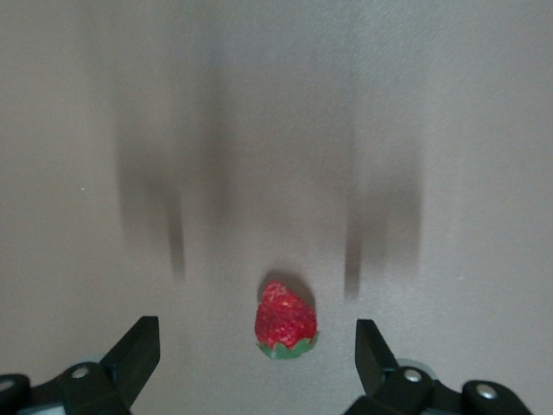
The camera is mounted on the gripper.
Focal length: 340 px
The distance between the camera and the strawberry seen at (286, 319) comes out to 156 millimeters.
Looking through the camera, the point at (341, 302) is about 172 millimeters away.
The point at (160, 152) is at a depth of 172 millimeters.
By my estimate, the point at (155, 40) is 162 millimeters from the camera.
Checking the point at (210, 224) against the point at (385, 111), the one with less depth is the point at (385, 111).
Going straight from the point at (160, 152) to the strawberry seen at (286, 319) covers 105 millimeters.
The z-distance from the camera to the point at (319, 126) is 158 millimeters.
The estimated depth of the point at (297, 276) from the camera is 173 millimeters.
